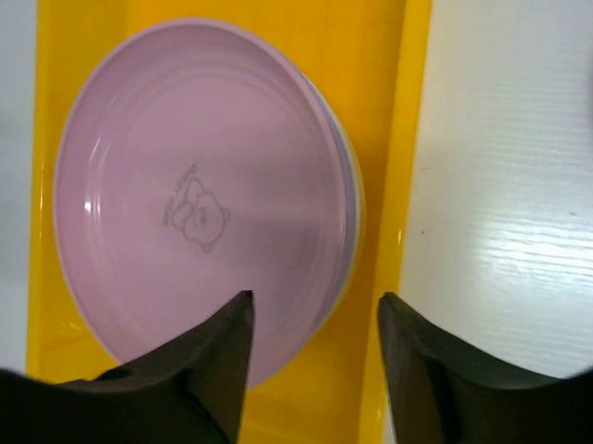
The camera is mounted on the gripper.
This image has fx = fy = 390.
how far to the pink plate seen at (200,178) from the fingertips
A: 5.8 cm B: 2.8 cm C: 11.9 cm D: 1.4 cm
=> C
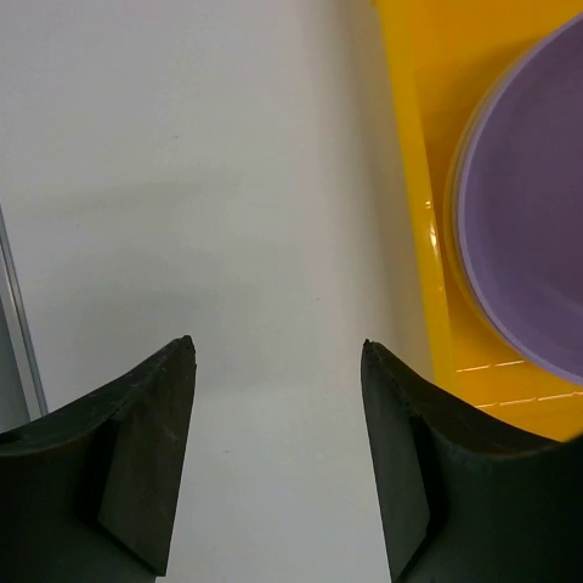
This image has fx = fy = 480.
how far to the yellow bin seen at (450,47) from the fingertips
A: 23.7 cm B: 40.7 cm
=> A
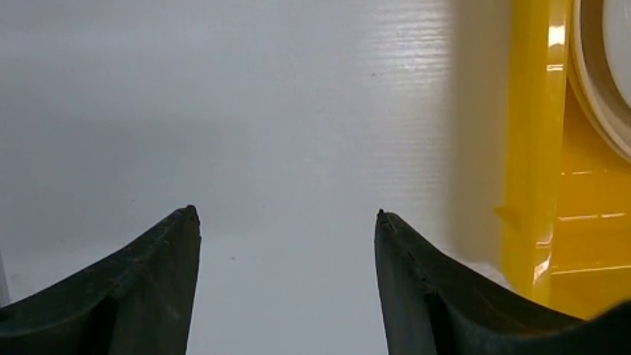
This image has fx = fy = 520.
how far to the bright yellow low-walled plastic bin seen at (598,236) from the fingertips
A: 23.3 cm B: 41.9 cm
=> A
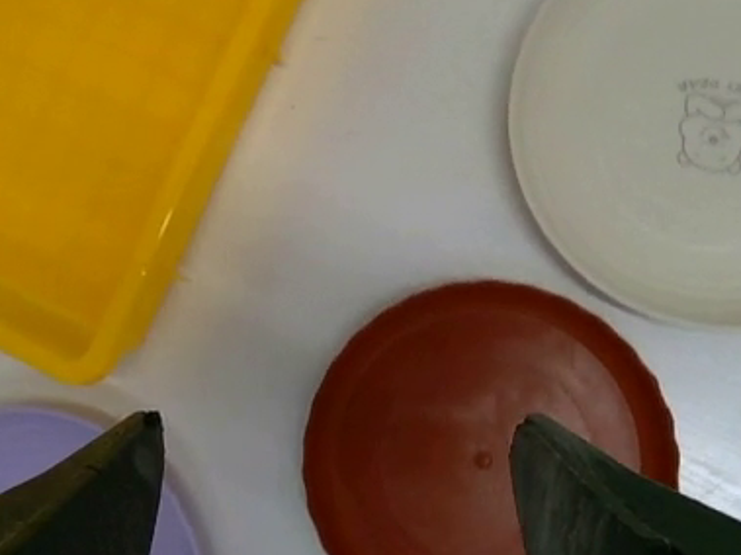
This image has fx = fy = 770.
how far to the round cream plastic plate seen at (738,110) from the fingertips
A: 15.3 cm B: 63.1 cm C: 128.1 cm D: 31.1 cm
=> D
